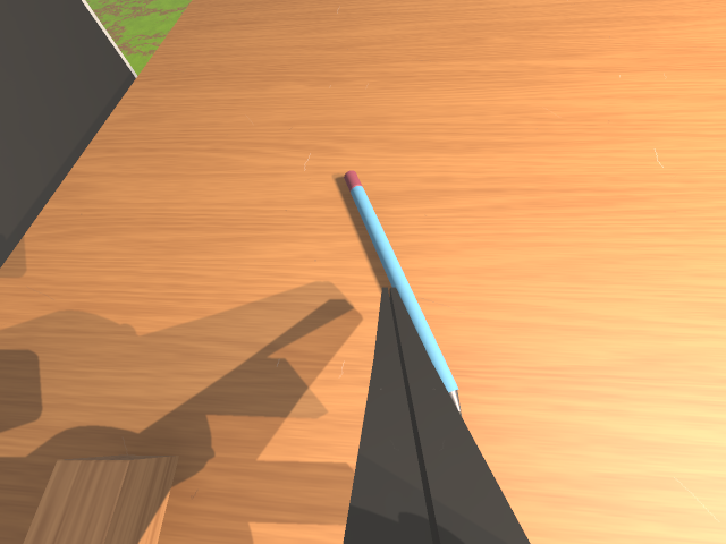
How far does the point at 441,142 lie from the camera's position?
0.201 meters

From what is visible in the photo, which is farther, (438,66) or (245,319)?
(438,66)

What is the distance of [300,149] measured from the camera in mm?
207

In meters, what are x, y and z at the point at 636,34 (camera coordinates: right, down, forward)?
(0.223, -0.193, 0.246)

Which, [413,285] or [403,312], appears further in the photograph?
[413,285]

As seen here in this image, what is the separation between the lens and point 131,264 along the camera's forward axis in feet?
0.560

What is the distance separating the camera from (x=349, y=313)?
0.148 metres

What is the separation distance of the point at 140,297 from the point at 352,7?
1.086ft

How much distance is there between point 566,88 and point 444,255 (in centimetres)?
17.2

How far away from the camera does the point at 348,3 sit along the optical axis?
1.007 ft

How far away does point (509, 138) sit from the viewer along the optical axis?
198mm

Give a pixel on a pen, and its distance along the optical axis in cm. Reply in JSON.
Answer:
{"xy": [401, 282], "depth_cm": 14.5}

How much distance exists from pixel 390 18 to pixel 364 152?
183 millimetres

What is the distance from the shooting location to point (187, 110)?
238 millimetres

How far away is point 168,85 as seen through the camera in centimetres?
25.7

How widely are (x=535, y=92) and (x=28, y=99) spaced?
63.8 cm

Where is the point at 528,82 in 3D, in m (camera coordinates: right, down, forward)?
(0.123, -0.142, 0.226)

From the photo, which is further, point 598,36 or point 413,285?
point 598,36

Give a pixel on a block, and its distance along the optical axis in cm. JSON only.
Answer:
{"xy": [104, 501], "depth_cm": 9.4}
